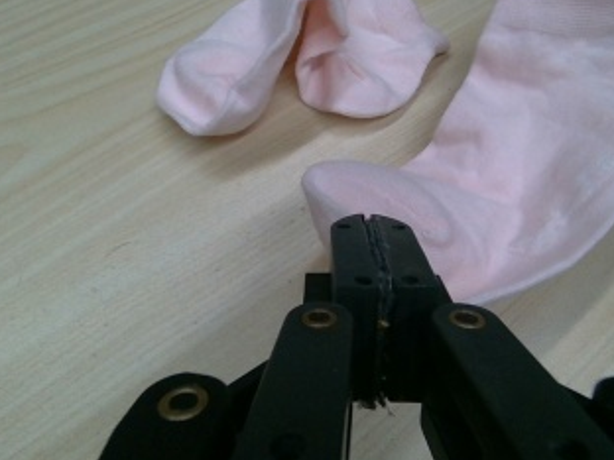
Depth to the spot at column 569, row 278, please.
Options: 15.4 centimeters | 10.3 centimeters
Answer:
15.4 centimeters
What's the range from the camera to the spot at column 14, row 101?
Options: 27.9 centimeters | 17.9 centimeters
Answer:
17.9 centimeters
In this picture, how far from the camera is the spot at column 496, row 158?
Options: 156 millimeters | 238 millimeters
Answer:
156 millimeters
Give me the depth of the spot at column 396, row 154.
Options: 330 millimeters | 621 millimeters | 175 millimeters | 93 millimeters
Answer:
175 millimeters
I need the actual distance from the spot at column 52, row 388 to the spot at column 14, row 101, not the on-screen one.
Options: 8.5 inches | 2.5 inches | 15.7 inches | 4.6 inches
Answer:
4.6 inches
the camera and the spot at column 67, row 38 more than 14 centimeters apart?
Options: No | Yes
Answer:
Yes
